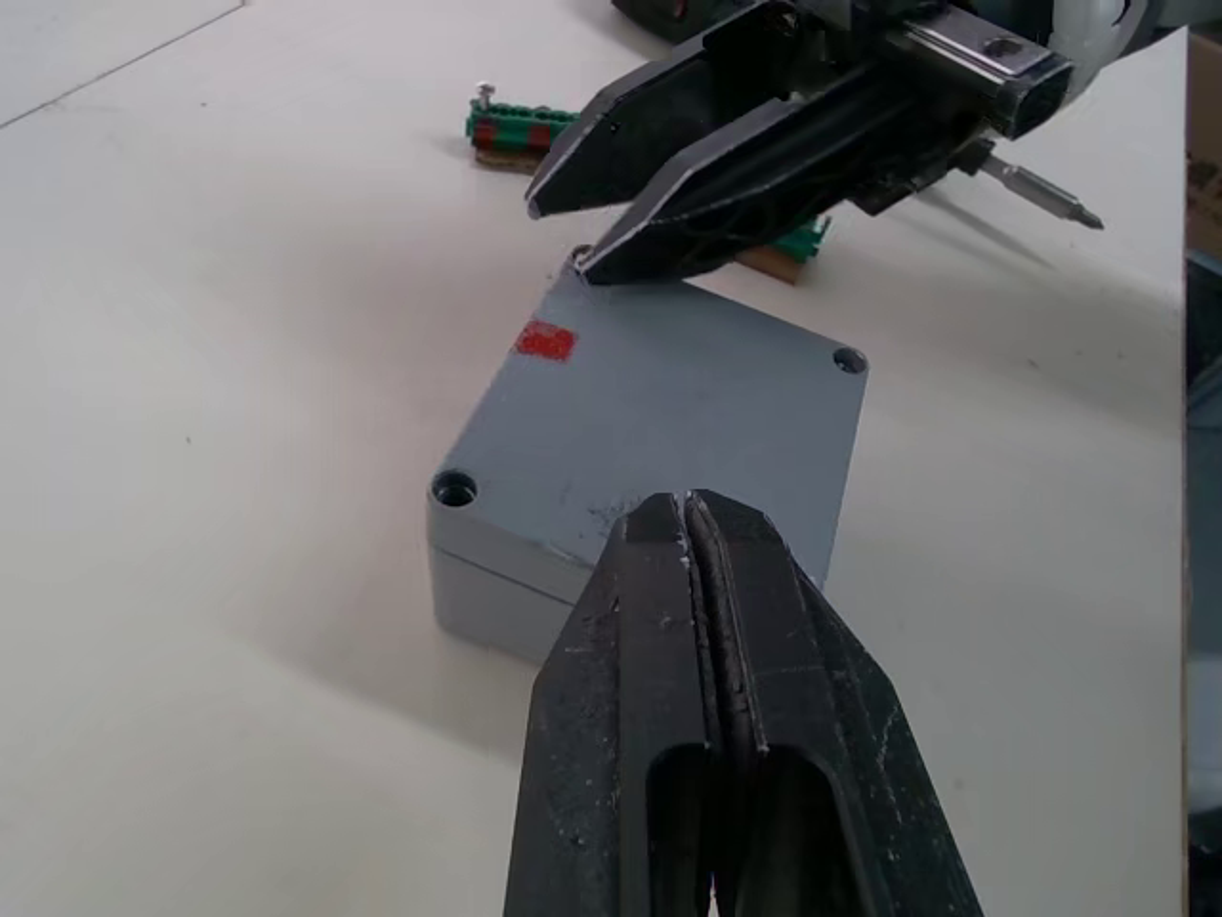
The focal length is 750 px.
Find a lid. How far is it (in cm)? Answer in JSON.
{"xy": [669, 409], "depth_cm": 14.6}
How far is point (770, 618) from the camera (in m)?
0.067
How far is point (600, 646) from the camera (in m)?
0.066
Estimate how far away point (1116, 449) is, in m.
0.251
